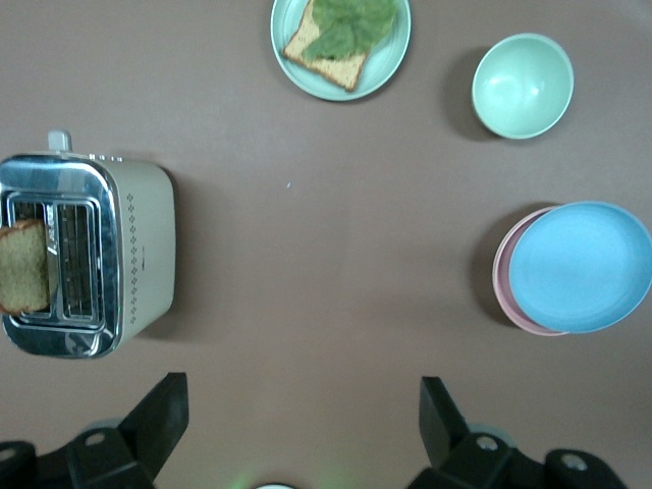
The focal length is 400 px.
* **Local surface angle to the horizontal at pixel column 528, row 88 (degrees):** 18 degrees
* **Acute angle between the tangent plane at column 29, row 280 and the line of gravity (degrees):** 12 degrees
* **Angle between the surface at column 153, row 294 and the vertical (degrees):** 1 degree
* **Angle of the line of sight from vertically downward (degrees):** 9 degrees
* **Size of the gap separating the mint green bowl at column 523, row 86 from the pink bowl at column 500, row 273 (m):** 0.109 metres
